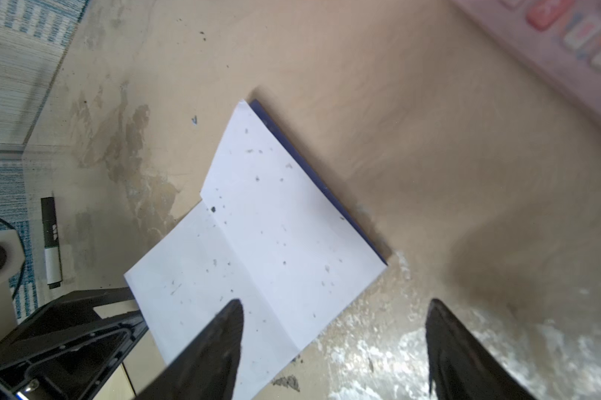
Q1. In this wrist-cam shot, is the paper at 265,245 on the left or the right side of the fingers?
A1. Left

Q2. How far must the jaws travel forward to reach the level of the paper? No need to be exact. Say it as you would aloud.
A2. Sixty-three millimetres

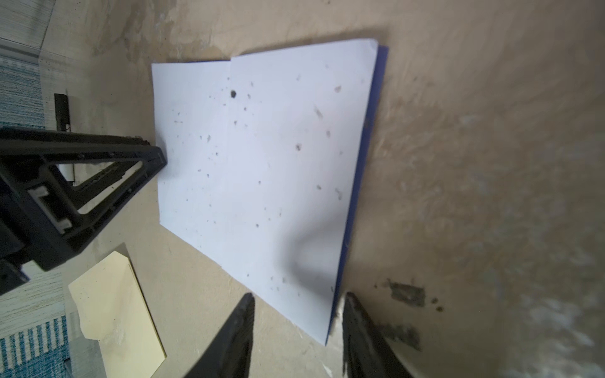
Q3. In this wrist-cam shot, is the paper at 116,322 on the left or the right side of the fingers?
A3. Left

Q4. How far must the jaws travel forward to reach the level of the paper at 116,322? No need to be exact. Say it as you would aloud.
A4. One hundred seventeen millimetres

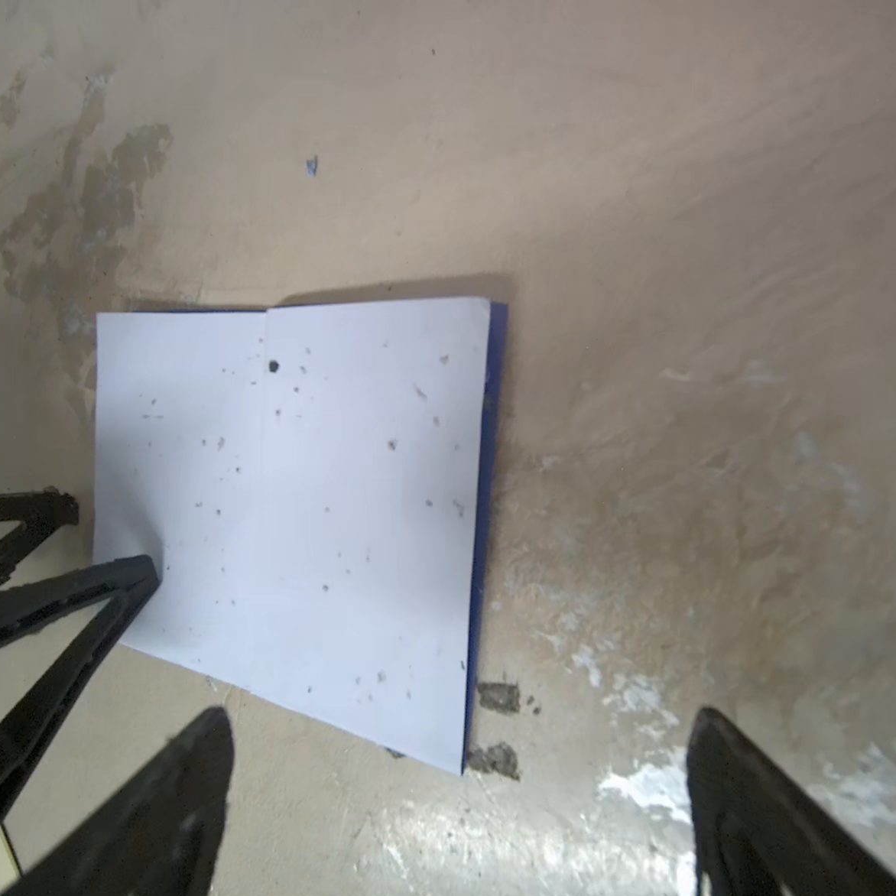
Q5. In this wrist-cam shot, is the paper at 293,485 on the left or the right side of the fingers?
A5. Left

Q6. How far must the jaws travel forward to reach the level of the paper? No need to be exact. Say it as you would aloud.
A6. Ninety-five millimetres

